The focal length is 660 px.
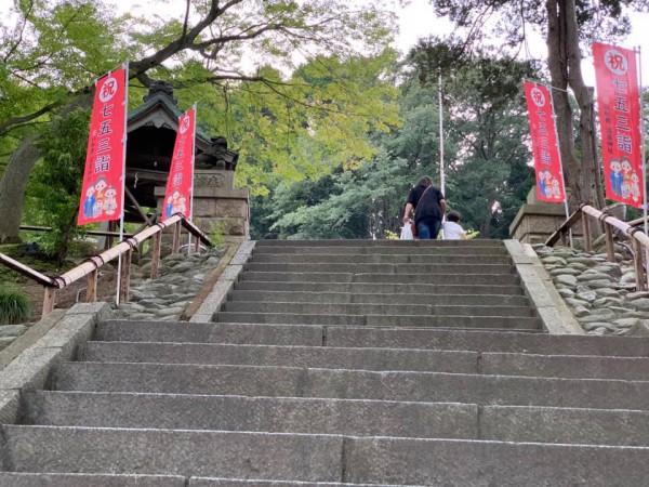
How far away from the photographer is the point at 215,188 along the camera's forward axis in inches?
460

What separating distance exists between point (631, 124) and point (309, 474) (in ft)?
26.6

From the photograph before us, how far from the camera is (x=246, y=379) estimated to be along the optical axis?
4355 millimetres

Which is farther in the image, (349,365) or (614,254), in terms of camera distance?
(614,254)

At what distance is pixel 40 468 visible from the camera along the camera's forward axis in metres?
3.35

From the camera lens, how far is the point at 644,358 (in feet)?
15.5

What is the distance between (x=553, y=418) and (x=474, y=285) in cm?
430

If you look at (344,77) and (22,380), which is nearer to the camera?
(22,380)

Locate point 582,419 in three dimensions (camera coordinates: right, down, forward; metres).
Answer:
(1.45, 0.99, 3.69)

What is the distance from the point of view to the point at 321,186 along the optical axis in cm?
3331

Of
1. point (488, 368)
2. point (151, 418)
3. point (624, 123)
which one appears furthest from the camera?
point (624, 123)

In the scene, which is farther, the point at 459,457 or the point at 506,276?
the point at 506,276

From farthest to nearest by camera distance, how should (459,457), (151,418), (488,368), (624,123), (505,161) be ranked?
(505,161), (624,123), (488,368), (151,418), (459,457)

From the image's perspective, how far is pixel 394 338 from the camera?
5.35 metres

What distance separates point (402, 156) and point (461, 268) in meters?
22.6

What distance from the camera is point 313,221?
101 ft

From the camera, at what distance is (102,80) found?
8.62m

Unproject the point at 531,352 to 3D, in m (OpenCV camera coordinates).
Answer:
(1.62, 0.85, 5.14)

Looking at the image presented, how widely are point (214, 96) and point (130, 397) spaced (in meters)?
13.5

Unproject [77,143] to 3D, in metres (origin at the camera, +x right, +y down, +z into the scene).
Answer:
(-3.88, -1.57, 10.30)

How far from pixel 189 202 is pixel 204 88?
5.88m

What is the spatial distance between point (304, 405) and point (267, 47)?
13133 millimetres

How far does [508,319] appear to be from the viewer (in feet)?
22.1
